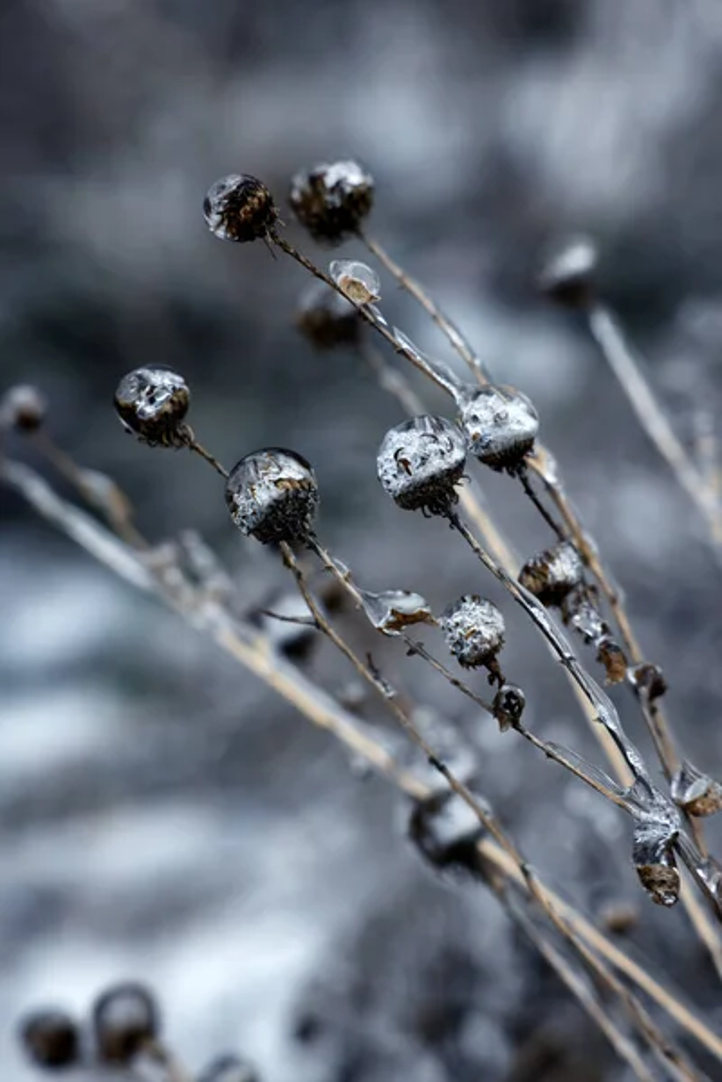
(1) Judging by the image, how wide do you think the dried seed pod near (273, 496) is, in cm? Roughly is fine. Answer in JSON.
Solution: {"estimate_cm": 1}
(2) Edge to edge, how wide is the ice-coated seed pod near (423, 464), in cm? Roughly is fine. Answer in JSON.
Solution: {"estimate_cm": 1}
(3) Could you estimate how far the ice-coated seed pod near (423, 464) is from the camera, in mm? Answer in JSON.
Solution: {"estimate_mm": 187}
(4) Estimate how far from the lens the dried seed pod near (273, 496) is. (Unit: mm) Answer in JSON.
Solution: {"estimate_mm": 190}
